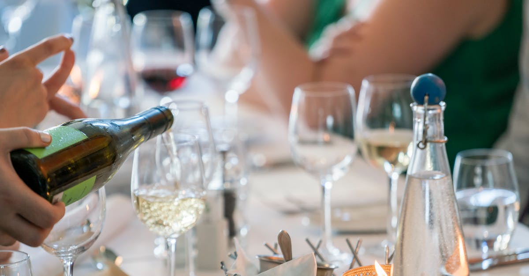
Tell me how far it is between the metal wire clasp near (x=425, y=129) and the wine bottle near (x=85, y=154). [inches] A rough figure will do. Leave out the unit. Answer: 14
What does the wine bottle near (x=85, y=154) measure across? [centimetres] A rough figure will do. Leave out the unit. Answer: 8
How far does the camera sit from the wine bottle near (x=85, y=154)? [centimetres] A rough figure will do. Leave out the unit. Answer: 100
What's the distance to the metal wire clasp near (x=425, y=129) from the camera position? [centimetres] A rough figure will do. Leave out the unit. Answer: 99
